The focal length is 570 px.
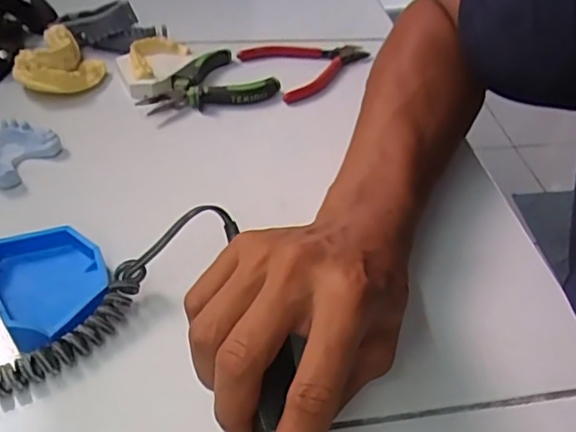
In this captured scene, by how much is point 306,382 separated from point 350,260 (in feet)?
0.202

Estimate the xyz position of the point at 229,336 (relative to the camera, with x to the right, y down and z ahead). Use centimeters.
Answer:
(-2.6, 5.4, 25.4)

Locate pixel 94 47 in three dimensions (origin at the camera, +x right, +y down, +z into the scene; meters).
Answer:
(-0.176, -0.153, 0.523)

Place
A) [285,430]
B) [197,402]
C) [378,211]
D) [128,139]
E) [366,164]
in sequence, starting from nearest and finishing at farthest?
1. [285,430]
2. [197,402]
3. [378,211]
4. [366,164]
5. [128,139]

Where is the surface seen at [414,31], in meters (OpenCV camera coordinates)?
(0.097, -0.141, 0.436)

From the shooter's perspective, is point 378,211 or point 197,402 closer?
point 197,402

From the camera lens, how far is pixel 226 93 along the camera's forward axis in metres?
0.472

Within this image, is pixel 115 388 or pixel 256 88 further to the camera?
pixel 256 88

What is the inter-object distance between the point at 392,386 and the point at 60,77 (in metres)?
0.345

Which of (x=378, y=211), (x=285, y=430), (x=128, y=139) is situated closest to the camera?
(x=285, y=430)

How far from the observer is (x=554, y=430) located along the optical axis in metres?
0.297

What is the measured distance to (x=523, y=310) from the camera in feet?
1.170

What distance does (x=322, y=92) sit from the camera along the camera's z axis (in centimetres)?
50.4

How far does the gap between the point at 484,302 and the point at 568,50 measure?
158mm

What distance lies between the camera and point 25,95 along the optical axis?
1.472 ft

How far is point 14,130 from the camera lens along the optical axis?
412 millimetres

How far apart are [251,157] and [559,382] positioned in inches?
11.69

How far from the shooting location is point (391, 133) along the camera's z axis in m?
0.374

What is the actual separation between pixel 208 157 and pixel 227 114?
0.040 m

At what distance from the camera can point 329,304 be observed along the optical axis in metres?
0.252

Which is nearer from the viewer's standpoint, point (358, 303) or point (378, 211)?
point (358, 303)

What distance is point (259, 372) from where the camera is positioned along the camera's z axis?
0.817ft

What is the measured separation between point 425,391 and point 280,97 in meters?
0.279
